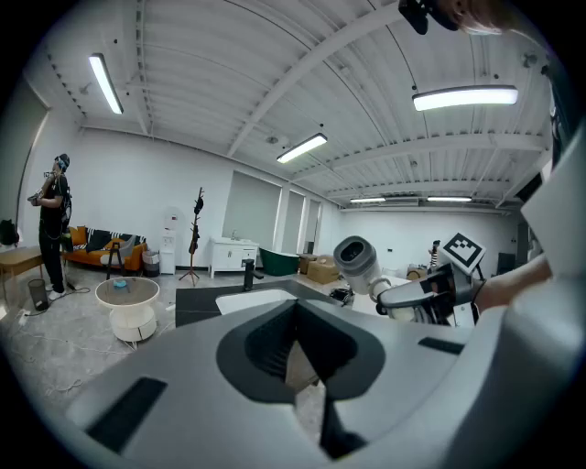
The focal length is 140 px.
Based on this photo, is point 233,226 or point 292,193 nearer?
point 233,226

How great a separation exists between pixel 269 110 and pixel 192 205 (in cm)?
232.1

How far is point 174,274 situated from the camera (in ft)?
6.920

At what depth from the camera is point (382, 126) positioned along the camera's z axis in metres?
1.482

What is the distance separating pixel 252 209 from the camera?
344.2 centimetres

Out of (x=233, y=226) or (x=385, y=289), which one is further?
(x=233, y=226)

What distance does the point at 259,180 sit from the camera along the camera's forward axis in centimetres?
348.9

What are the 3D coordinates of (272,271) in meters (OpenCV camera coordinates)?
(-0.523, 0.913, 3.292)

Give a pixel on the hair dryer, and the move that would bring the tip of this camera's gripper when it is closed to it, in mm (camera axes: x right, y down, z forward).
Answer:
[357, 260], offset (88, -14, 85)

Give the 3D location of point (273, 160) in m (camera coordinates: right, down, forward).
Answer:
(-0.497, -1.790, 3.102)

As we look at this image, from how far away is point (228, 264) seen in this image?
266.4 centimetres

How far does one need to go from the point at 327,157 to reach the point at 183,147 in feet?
10.104

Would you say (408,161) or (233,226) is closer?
(408,161)

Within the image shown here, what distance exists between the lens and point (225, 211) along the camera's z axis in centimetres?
300.9

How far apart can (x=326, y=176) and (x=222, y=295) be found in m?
3.736

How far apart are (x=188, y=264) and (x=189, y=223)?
880mm

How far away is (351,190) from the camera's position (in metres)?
4.064

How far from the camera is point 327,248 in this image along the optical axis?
527.8cm
